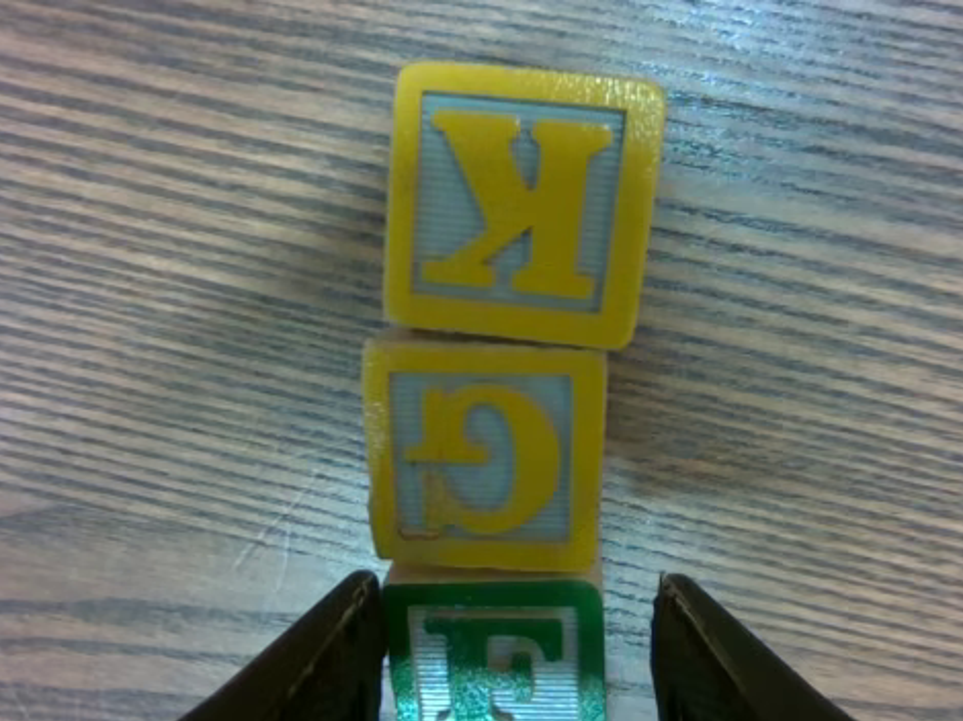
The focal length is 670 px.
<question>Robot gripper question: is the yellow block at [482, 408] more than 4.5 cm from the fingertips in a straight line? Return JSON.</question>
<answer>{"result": false}</answer>
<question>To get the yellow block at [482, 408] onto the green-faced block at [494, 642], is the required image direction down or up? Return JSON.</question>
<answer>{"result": "down"}</answer>
